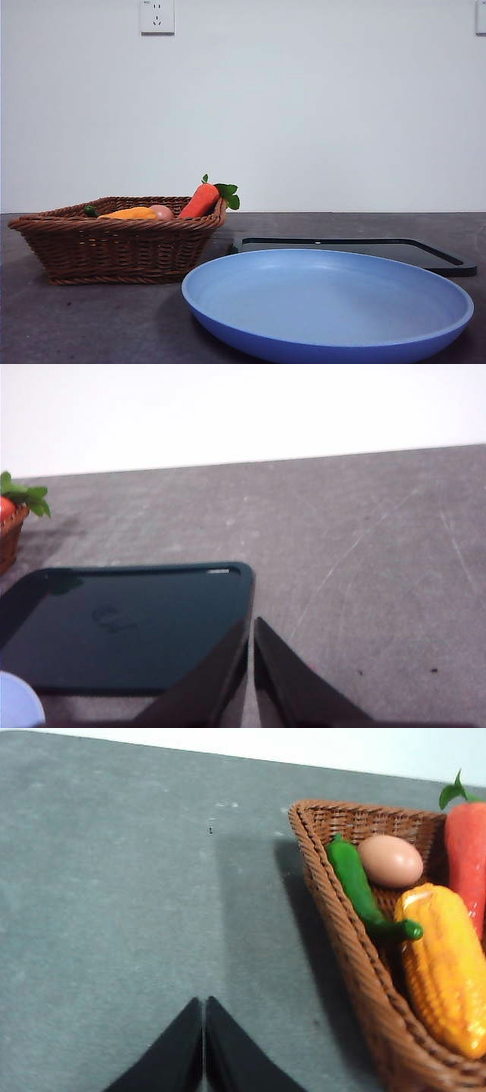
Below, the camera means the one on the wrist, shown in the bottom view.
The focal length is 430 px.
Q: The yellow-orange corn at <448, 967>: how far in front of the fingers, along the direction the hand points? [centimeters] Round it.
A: Roughly 11 centimeters.
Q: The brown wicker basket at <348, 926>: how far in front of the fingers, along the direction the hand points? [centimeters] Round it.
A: Roughly 12 centimeters.
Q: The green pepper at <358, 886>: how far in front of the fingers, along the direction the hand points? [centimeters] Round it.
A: Roughly 22 centimeters.
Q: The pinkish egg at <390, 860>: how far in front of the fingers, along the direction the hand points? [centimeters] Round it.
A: Roughly 26 centimeters.
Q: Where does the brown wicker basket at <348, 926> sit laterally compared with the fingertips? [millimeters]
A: Right 82 millimeters.
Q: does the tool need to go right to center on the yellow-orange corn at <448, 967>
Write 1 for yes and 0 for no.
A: 1
